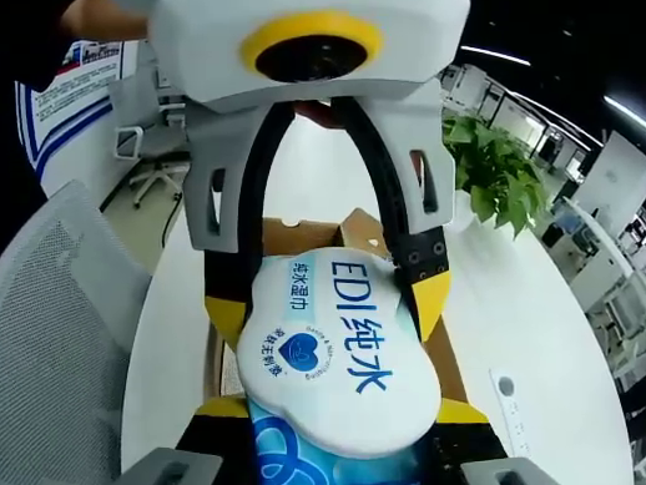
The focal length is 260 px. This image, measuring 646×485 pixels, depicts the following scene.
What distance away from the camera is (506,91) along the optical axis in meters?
4.465

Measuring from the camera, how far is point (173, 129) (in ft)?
5.525

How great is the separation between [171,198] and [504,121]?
6943mm

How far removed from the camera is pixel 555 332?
0.455 metres

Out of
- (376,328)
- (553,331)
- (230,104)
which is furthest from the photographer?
(553,331)

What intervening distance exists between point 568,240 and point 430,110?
4449mm

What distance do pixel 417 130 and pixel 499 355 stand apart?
48.6 cm

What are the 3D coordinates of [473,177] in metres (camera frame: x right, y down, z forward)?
(0.328, -0.154, 0.507)

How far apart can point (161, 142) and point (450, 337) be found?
1.938 meters

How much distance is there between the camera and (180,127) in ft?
5.624

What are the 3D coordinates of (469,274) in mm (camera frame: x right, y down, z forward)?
(335, 68, 535)

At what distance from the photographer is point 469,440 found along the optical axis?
2.15 inches

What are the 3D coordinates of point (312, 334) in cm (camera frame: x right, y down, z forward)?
(-0.4, 3.3, 9.2)

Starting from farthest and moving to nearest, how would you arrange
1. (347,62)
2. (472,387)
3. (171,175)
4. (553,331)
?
(171,175) → (553,331) → (472,387) → (347,62)

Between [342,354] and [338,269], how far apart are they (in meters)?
0.045

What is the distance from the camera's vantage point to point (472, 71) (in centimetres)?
472.0

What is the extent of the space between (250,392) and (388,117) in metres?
0.107

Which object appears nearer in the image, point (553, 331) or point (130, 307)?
point (130, 307)

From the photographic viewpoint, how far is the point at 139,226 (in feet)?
4.867

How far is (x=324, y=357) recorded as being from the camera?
0.084 meters

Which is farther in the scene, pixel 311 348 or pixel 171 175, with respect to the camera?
pixel 171 175

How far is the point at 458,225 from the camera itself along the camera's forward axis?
2.098 feet

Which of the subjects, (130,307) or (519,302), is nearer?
(130,307)
